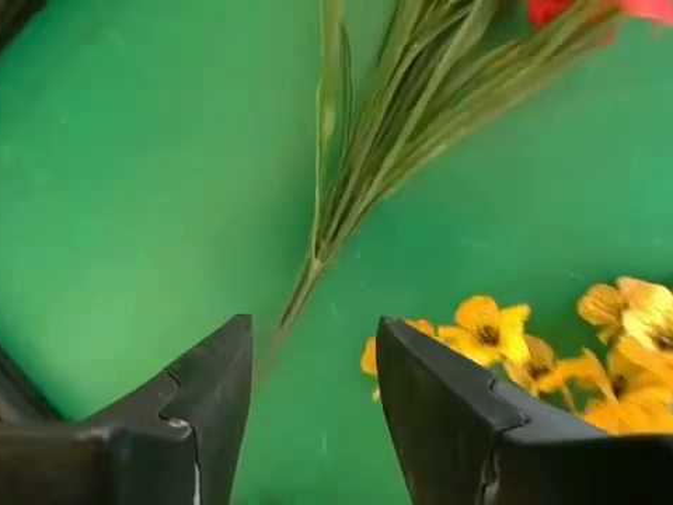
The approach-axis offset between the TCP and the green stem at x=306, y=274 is 78 mm.
